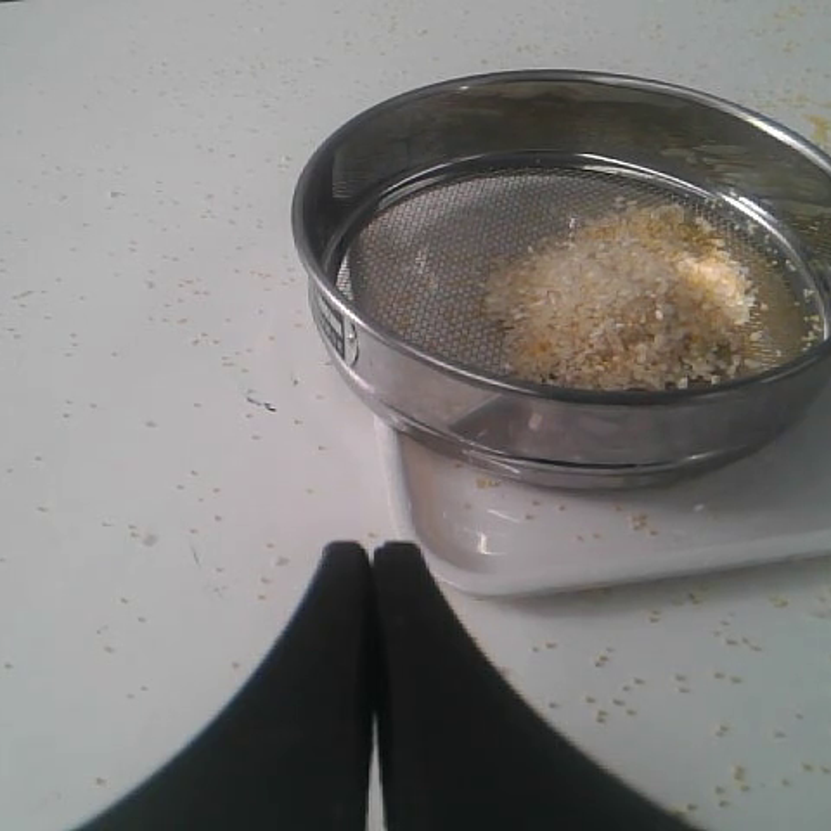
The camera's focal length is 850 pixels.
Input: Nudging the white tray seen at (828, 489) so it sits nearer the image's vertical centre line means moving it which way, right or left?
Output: left
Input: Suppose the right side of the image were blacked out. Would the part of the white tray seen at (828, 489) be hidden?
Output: yes
